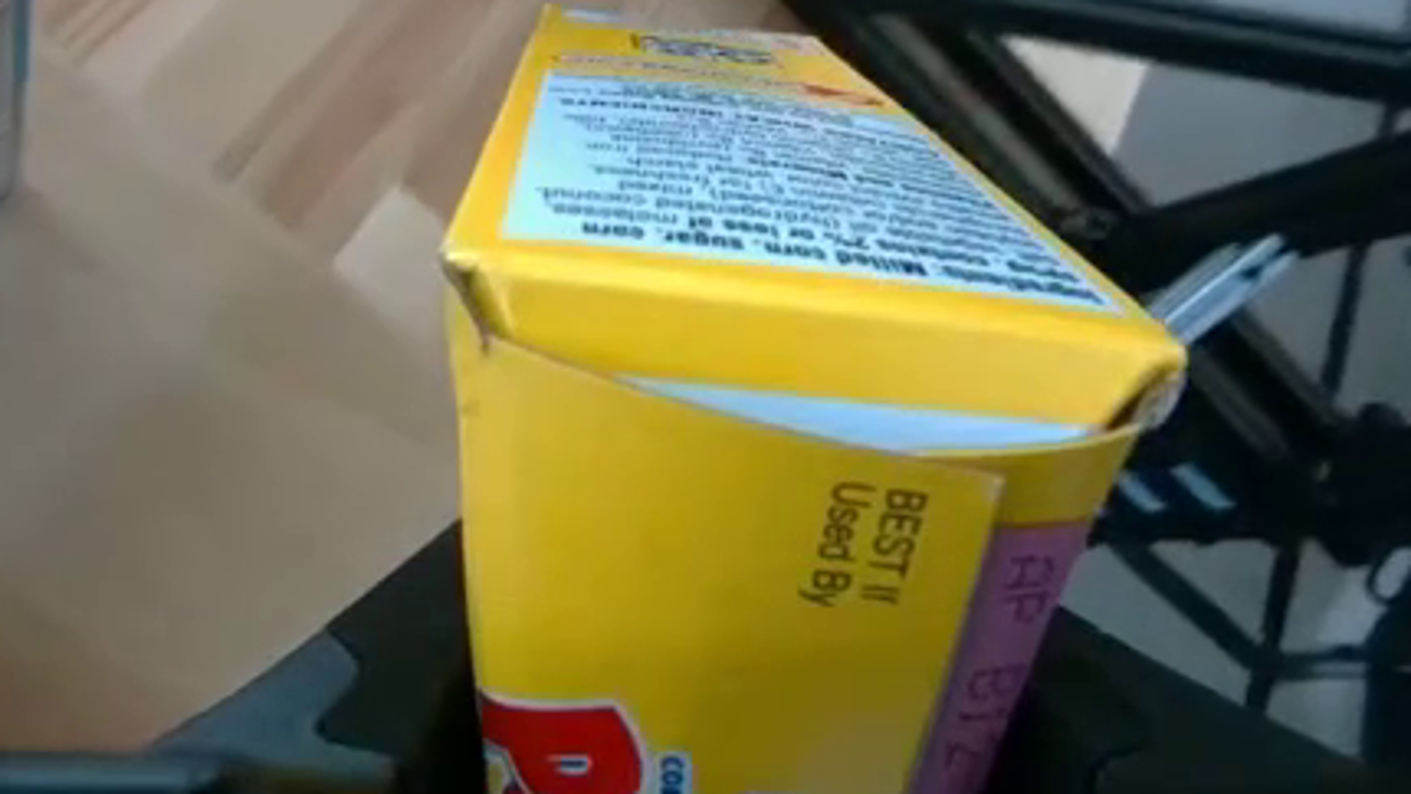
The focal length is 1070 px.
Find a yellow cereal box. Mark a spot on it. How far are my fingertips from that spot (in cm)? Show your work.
Where the fingertips would meet: pixel (693, 552), depth ≈ 11.0 cm
Yellow cereal box: pixel (808, 378), depth ≈ 5.6 cm
Forward = object depth − fingertip depth = 5.6 − 11.0 = -5.4 cm
Right of the fingertips ≈ 0.1 cm
Down from the fingertips ≈ -1.8 cm
Straight-line distance = √(forward² + right² + down²) = √((-5.4)² + 0.1² + (-1.8)²) = 5.7 cm
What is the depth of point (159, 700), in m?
0.20
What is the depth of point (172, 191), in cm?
21.6
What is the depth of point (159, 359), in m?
0.21
